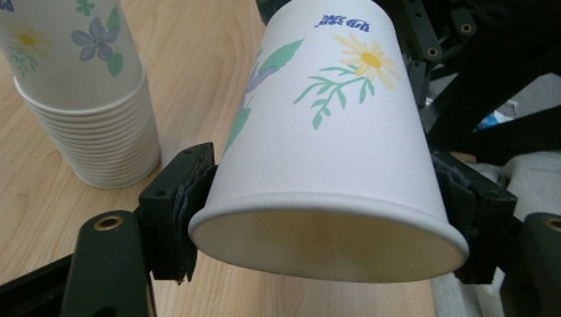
1. Order the surface at 185,110 and the surface at 147,25 by distance to the camera: which is closest?
The surface at 185,110
2. depth of the surface at 46,116
A rough figure will do.
17 centimetres
3. Could you estimate how far the surface at 8,101 is from the camera? A rough figure will do.
27 centimetres
4. What's the range from the camera to the surface at 245,78? A rough figure will do.
35 centimetres
5. Camera distance of the surface at 187,23? A rough figure will do.
39 centimetres
6. Guess how far the surface at 107,186 is from the lens. A rough figure will do.
24 centimetres
7. Kindly provide the distance between the surface at 185,110 and the surface at 147,25. A rough figure will do.
15 centimetres
8. Compute the norm of the vector from the surface at 8,101 to the surface at 245,78. A rough figure will do.
23 centimetres
